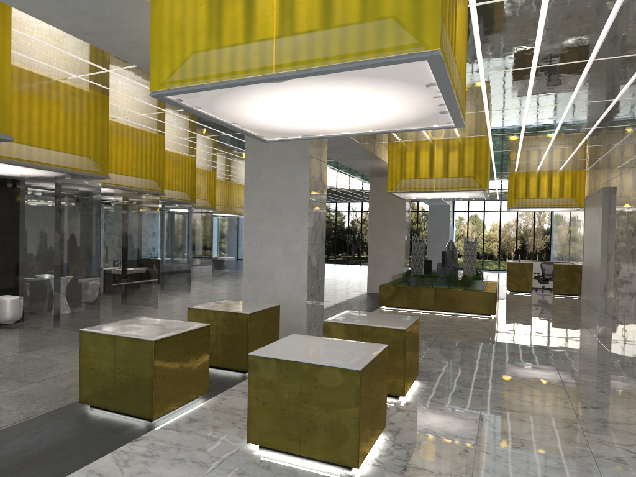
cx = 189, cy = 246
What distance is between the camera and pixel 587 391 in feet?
29.4

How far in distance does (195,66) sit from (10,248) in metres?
10.1

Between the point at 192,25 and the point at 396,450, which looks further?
the point at 396,450

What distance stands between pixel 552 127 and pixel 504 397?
10.9 metres

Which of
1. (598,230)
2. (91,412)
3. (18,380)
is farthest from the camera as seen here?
(598,230)

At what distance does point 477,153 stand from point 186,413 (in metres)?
14.6

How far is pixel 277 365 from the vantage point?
6.01 metres

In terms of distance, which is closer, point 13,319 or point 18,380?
point 18,380

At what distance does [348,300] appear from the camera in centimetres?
2128

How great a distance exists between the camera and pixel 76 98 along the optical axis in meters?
12.0

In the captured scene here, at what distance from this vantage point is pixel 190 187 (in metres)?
22.7

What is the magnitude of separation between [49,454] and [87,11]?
5.44 m

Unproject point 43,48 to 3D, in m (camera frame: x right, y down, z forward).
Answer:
(-2.66, -3.64, 9.76)

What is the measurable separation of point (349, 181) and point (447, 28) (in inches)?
1093

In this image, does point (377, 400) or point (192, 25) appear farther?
point (377, 400)

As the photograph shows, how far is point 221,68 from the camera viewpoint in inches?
223

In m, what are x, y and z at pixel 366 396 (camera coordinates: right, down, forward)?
(1.94, 1.65, 5.82)

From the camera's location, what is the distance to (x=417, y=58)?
15.4 ft

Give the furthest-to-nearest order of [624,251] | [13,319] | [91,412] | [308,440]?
1. [624,251]
2. [13,319]
3. [91,412]
4. [308,440]

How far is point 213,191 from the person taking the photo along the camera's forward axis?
91.3ft

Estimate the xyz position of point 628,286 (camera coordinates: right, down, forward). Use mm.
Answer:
(13182, 1202, 15899)

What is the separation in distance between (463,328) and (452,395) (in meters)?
7.41

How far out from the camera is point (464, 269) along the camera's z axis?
65.3ft
